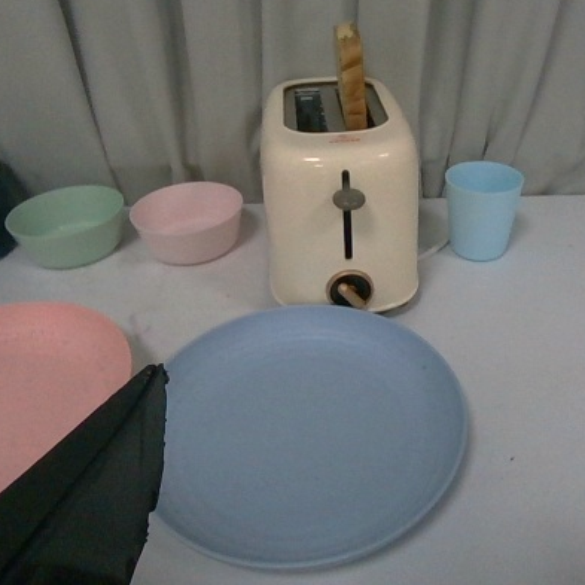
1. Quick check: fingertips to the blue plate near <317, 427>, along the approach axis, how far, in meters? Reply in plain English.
Only counting the approach direction, the blue plate near <317, 427> is forward of the fingertip plane by 0.221 m.
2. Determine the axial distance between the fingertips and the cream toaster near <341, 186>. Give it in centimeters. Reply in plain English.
For the fingertips to be even with the cream toaster near <341, 186>, the arm must advance 33.5 cm.
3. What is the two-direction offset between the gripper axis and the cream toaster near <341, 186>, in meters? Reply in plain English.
Aligning the claw with the cream toaster near <341, 186> in the end effector's frame takes 0.006 m left and 0.125 m down.
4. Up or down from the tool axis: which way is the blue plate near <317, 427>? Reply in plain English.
In the end effector's frame, pointing straight at the blue plate near <317, 427> requires the gripper to move down.
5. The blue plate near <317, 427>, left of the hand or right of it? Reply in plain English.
The lateral correction needed for the blue plate near <317, 427> is to the left.
